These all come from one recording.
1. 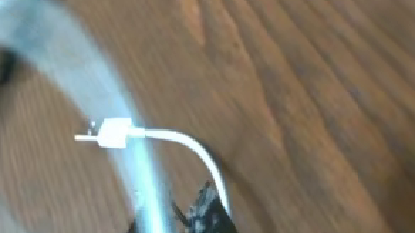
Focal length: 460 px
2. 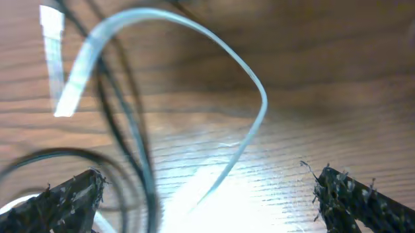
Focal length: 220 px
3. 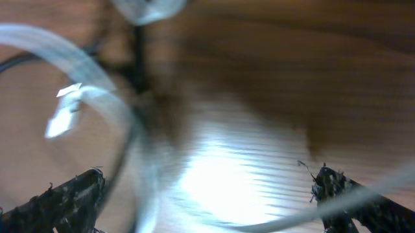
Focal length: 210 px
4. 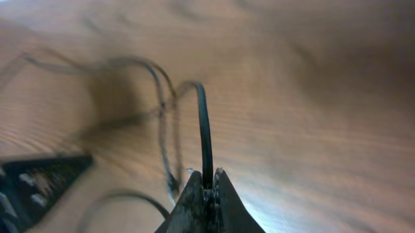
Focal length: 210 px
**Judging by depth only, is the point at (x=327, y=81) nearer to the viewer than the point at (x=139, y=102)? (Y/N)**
Y

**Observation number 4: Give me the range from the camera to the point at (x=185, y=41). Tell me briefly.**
Roughly 11.3 inches from the viewpoint.

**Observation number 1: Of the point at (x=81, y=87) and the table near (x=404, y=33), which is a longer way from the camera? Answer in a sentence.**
It would be the point at (x=81, y=87).

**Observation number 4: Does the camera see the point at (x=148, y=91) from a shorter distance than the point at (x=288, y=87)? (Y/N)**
N

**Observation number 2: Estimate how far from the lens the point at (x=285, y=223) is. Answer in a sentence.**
It's about 6.2 inches away.

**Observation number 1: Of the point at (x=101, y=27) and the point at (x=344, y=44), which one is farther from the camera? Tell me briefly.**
The point at (x=101, y=27), I'd say.

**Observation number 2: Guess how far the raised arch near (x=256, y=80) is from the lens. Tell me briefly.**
About 6.0 inches.

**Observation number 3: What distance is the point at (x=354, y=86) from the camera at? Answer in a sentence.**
Its depth is about 4.0 inches.

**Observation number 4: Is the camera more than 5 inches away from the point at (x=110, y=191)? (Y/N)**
Y

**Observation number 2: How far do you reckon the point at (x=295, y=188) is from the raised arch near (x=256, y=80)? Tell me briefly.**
Looks like 3.2 inches.

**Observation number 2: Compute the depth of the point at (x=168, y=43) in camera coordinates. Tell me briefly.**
6.3 inches, roughly.

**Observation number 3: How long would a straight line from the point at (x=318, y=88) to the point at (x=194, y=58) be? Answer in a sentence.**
I'd say 2.6 inches.

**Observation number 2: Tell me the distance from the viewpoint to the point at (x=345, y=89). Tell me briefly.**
Estimated at 5.8 inches.

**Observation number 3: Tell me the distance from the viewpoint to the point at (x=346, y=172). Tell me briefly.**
Around 4.3 inches.

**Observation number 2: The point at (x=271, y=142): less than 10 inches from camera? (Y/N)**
Y

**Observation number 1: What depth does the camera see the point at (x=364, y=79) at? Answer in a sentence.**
I'd estimate 7.8 inches.

